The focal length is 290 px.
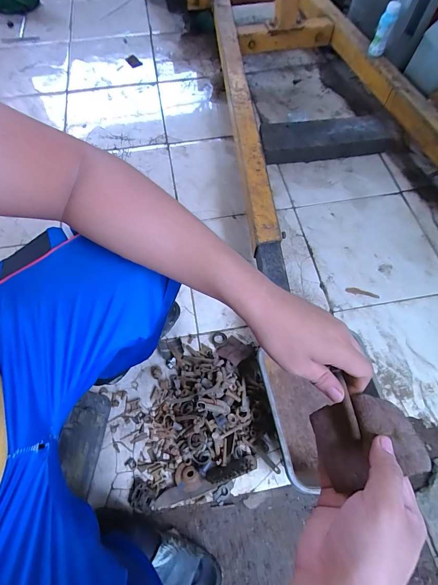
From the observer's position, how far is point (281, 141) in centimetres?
112.0

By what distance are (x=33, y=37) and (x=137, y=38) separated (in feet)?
1.49

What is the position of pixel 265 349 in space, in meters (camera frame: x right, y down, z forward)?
(0.049, 0.060, 0.304)

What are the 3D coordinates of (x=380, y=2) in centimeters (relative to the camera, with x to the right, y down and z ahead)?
(75.0, -134.3, 140.4)

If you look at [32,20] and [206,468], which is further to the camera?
[32,20]

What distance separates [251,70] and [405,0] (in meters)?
0.64

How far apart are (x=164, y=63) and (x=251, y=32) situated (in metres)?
0.42

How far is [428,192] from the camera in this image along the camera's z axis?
1.08 meters

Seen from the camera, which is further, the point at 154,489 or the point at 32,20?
the point at 32,20

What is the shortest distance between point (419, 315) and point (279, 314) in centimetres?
76.0

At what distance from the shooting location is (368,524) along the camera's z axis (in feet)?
0.70

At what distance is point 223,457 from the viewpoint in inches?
26.63

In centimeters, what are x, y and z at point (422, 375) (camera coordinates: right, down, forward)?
(54.4, 22.4, 78.1)

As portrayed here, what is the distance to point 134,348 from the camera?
0.57 metres

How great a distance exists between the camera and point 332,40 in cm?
129.7

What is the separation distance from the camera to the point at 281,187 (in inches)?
42.33

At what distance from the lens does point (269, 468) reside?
0.69m

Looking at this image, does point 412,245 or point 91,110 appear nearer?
point 412,245

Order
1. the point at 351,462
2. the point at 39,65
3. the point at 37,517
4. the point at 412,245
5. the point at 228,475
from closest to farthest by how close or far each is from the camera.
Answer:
the point at 351,462
the point at 37,517
the point at 228,475
the point at 412,245
the point at 39,65

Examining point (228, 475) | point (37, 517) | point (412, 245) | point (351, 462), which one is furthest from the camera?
point (412, 245)

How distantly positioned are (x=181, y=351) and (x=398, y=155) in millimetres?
1067

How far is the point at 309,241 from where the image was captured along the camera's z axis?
0.97 m

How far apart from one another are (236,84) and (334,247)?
2.156ft
